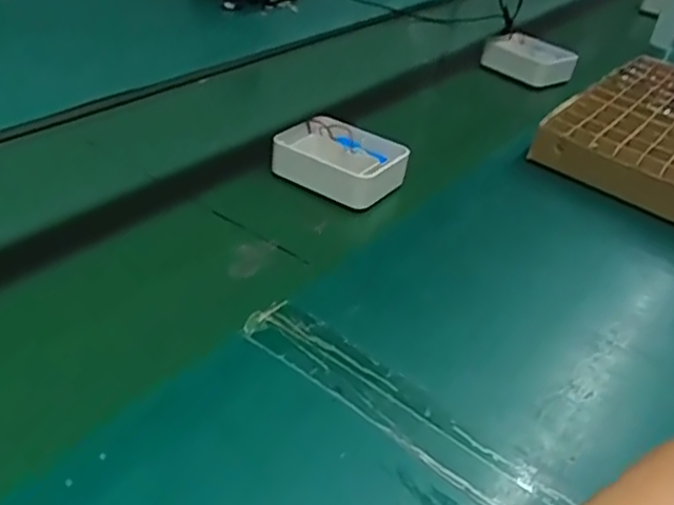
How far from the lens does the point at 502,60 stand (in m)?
1.102

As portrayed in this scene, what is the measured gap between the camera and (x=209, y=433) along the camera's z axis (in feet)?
1.438

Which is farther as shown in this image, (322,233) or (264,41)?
(264,41)

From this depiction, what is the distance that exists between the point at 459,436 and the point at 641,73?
0.784 m

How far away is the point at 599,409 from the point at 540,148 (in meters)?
0.374

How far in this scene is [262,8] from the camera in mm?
1160

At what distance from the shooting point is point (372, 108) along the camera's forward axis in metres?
1.492

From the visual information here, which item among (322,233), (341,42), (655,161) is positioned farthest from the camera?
(341,42)

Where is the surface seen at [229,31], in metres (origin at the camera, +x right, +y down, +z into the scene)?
(-0.188, -0.385, 1.194)

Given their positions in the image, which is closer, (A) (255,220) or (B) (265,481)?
(B) (265,481)

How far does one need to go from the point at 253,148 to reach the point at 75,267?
25.2 cm

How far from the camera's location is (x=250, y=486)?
417 millimetres

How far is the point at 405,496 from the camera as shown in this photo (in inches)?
17.32

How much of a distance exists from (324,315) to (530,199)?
314 mm

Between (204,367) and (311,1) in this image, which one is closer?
(204,367)

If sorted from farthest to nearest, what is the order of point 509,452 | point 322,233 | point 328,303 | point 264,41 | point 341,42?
point 341,42 → point 264,41 → point 322,233 → point 328,303 → point 509,452

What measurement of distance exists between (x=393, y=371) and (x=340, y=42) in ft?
3.350

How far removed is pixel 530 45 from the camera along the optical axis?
1.129m

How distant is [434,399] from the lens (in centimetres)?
50.6

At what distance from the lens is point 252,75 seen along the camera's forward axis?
4.588 ft

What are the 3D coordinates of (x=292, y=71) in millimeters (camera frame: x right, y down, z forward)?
(-91, -368, 1401)

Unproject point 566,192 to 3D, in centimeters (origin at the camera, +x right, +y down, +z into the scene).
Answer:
(25.8, -6.8, 79.4)

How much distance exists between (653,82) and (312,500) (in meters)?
0.879
